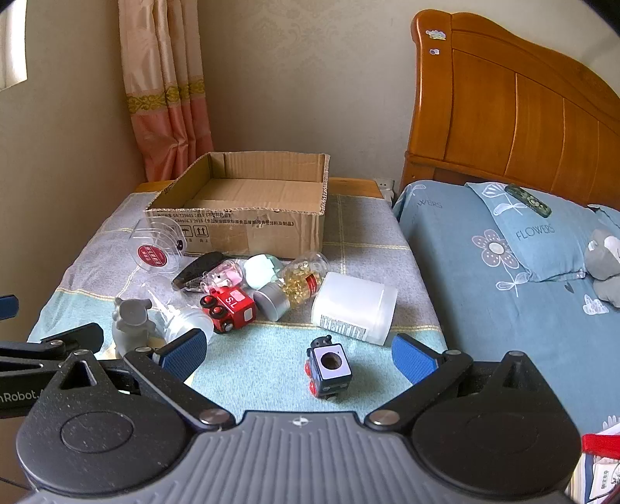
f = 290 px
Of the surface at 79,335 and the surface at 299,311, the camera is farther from the surface at 299,311.
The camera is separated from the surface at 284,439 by 2.0 inches.
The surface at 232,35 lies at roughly 30.5 inches from the camera.
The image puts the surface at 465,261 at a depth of 22.6 inches.
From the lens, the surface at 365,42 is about 29.7 inches away.
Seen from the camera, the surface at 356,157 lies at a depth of 41.5 inches.
